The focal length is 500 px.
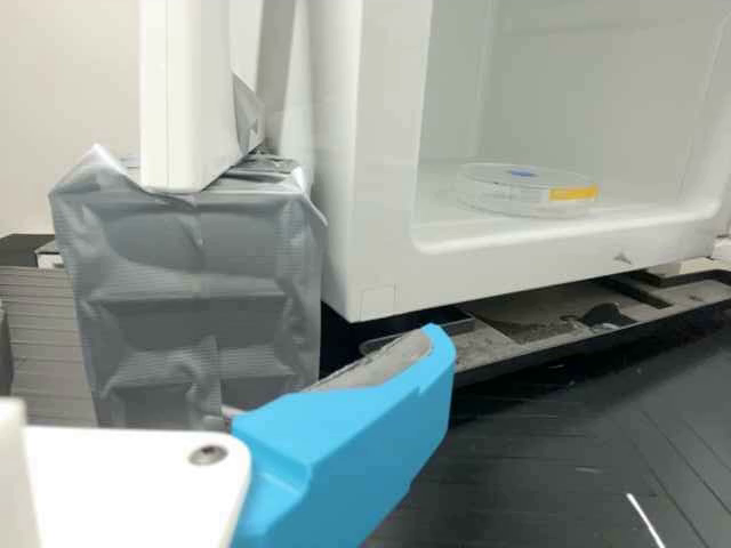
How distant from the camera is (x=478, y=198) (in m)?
0.32

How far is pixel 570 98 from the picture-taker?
444 mm

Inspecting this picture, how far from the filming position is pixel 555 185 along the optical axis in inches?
11.94

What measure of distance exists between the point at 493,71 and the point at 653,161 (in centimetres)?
20.4

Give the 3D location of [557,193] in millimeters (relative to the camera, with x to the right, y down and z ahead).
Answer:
(111, -48, 297)

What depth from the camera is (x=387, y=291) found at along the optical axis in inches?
8.88

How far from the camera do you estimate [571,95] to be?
444mm

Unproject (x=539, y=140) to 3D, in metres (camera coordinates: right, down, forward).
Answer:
(0.161, -0.127, 0.477)

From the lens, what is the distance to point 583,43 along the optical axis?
1.403 ft

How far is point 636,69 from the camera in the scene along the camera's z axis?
0.39 m

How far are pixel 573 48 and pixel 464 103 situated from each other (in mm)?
123

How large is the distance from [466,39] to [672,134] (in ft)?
0.75

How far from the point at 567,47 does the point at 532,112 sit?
0.06m

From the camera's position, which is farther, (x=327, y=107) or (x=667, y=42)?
(x=667, y=42)

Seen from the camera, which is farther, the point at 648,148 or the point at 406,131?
the point at 648,148

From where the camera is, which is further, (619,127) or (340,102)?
(619,127)

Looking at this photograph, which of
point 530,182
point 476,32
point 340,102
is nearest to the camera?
point 340,102

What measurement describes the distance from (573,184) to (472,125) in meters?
0.26

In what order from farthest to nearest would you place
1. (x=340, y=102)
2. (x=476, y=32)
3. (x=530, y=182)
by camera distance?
(x=476, y=32), (x=530, y=182), (x=340, y=102)

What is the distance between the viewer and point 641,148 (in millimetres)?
390

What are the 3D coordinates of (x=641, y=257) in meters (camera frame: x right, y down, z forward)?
(0.168, -0.010, 0.312)

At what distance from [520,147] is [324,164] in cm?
33.6

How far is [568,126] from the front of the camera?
17.69 inches
